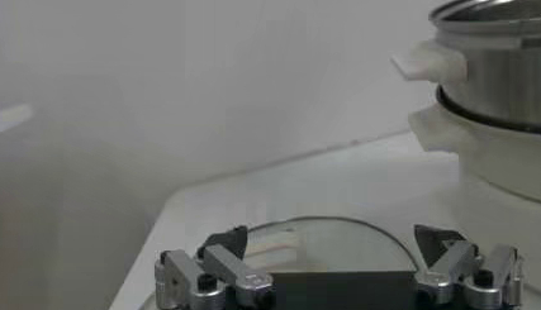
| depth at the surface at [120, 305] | 46 cm |
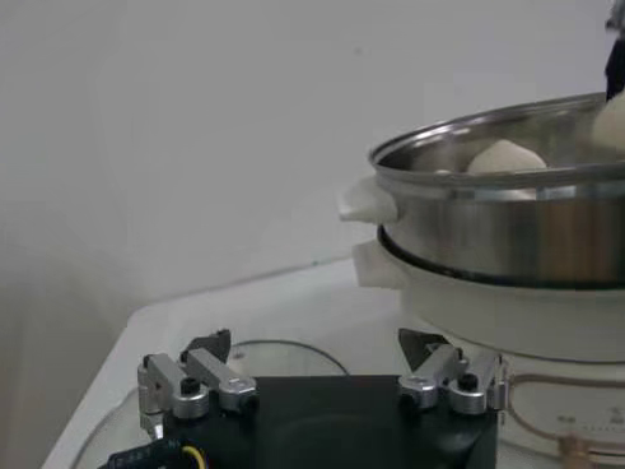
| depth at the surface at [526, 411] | 30 cm |
